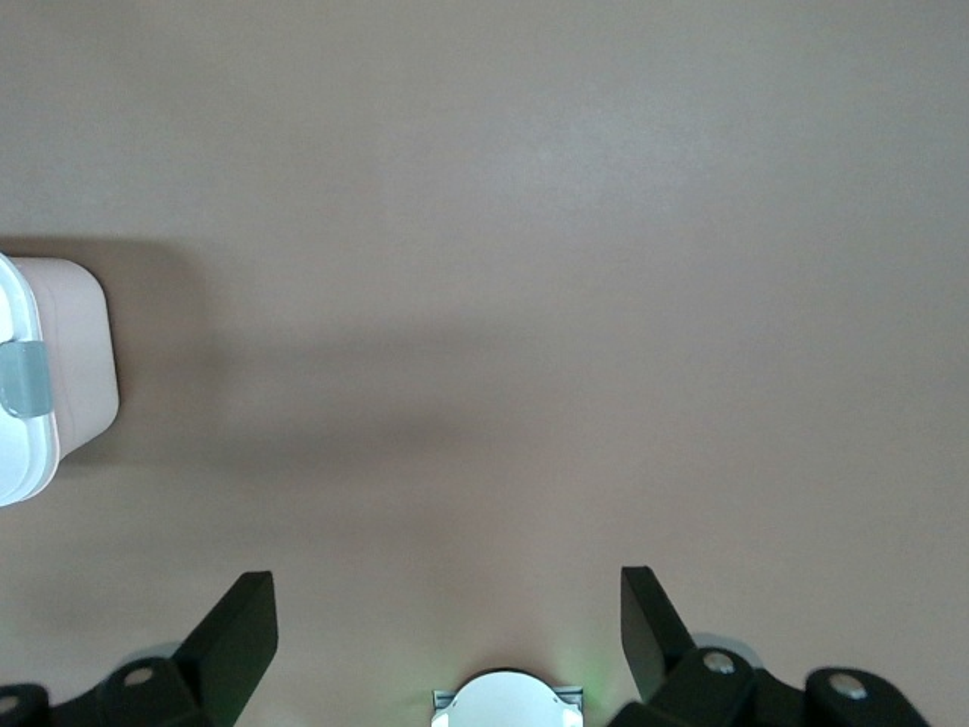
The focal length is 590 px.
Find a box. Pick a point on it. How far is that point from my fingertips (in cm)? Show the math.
Where the fingertips would meet: at (449, 579), depth ~ 16.4 cm
Box: at (68, 364), depth ~ 54.6 cm
Forward = object depth - fingertip depth = 54.6 - 16.4 = 38.2 cm
Right of the fingertips ~ -38.3 cm
Down from the fingertips ~ -6.1 cm
Total distance = sqrt(forward**2 + right**2 + down**2) = sqrt(38.2**2 + (-38.3)**2 + (-6.1)**2) = 54.4 cm
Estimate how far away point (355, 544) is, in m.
0.69
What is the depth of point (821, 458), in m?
0.65
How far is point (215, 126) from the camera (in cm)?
58.6
